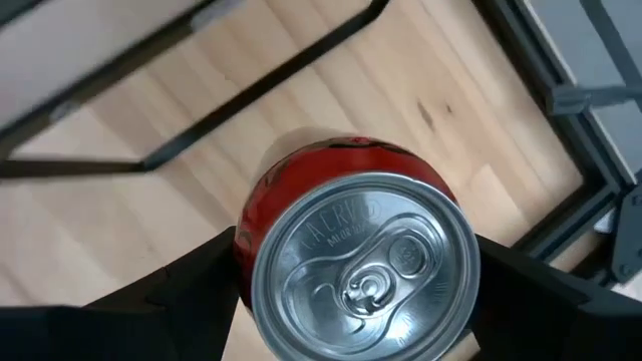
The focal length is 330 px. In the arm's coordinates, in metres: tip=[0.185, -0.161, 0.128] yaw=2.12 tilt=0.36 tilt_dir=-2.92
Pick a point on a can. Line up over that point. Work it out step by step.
Can: pixel (357, 252)
Where the gripper would land: (351, 238)
Gap right in the picture ≈ -0.006 m
Gap up in the picture ≈ 0.003 m
Picture right, in the arm's axes = (cos(yaw), sin(yaw)) = (cos(2.12), sin(2.12)) = (-0.522, 0.853)
Picture up, in the arm's axes = (-sin(yaw), cos(yaw)) = (-0.853, -0.522)
Move = gap right × picture right + gap up × picture up = -0.006 × (-0.522, 0.853) + 0.003 × (-0.853, -0.522) = (0.001, -0.007) m
Target = tip + move = (0.185, -0.161) + (0.001, -0.007) = (0.186, -0.168) m
Length of the move = √(0.001² + (-0.007)²) = 0.007 m
Lined up before moving (within 0.02 m)? 0.007 < 0.02, so yes
